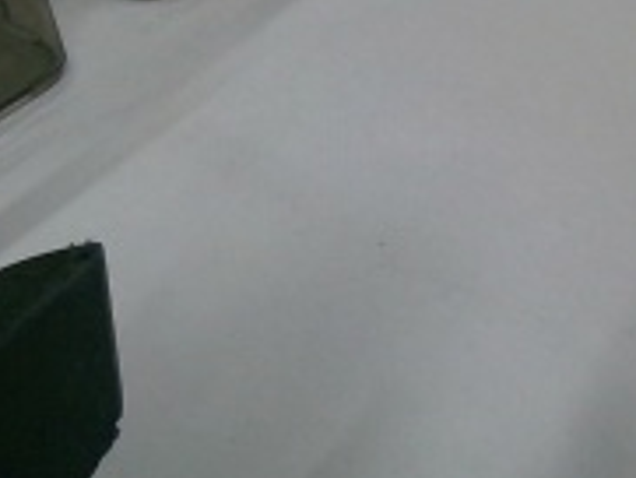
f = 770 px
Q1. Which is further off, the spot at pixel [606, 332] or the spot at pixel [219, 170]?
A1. the spot at pixel [219, 170]

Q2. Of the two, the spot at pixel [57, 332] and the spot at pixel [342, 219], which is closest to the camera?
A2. the spot at pixel [57, 332]

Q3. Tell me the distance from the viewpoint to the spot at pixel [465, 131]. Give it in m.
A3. 0.190 metres

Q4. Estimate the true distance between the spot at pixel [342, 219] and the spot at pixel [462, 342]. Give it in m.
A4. 0.040 metres

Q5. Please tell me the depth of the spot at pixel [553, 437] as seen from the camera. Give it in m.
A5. 0.140 metres

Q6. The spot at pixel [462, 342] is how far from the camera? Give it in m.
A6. 0.152 metres

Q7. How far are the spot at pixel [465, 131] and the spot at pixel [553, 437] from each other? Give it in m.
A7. 0.082 metres

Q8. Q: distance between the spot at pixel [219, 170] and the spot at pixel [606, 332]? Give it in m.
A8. 0.094 metres

